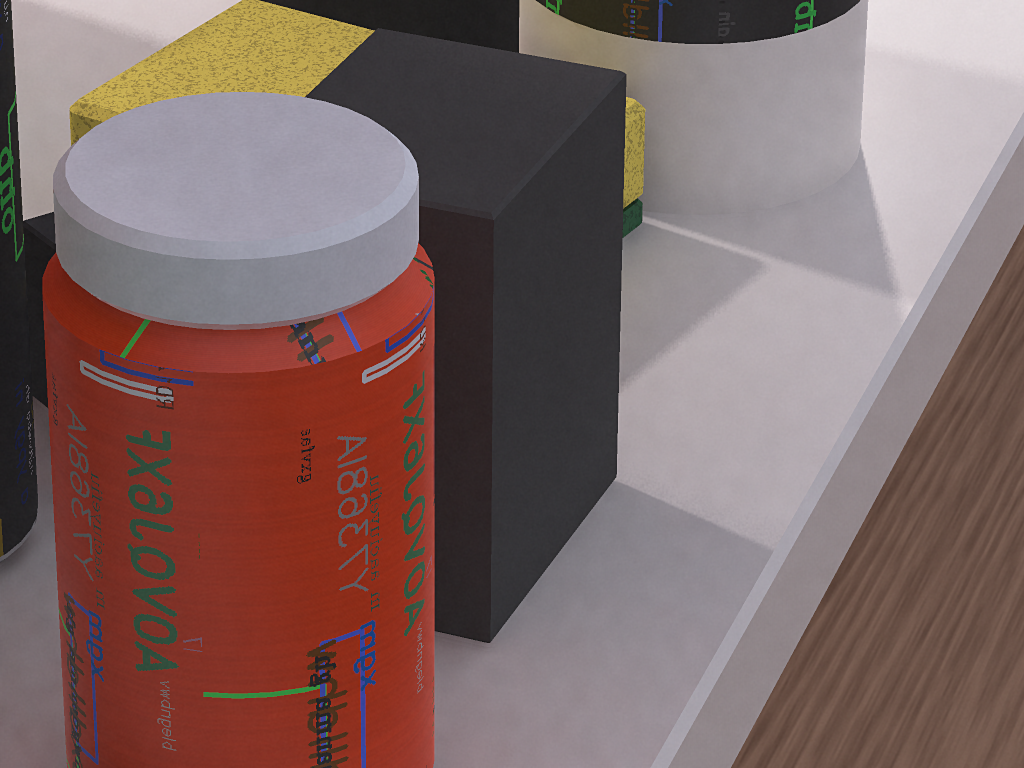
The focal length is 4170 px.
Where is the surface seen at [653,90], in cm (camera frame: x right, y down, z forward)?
(3.0, -6.2, 87.8)

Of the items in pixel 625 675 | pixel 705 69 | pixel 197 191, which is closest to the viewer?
pixel 197 191

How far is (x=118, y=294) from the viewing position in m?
0.631

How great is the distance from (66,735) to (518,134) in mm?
132

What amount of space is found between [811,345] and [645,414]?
4.5 cm

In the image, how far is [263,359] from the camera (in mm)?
629

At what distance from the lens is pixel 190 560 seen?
0.645 meters

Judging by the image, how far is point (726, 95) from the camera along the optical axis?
87.8 centimetres

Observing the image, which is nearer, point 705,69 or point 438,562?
point 438,562

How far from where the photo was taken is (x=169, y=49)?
35.16 inches

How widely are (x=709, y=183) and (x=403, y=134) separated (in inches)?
6.77

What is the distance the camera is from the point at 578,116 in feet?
2.408

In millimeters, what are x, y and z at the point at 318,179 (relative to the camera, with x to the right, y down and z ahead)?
(-30, -31, 641)

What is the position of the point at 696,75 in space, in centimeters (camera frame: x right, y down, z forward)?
(3.9, -6.5, 87.5)

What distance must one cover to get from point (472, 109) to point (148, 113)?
3.57 inches

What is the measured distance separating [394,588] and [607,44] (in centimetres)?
24.3

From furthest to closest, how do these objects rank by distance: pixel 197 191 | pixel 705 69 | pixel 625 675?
pixel 705 69 > pixel 625 675 > pixel 197 191

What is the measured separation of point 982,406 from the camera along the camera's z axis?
8.109ft

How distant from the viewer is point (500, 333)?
2.343 ft

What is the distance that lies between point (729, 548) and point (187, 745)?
145 mm

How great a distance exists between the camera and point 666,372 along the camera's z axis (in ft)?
2.724

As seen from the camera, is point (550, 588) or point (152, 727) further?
point (550, 588)

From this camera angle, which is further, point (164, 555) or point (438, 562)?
point (438, 562)
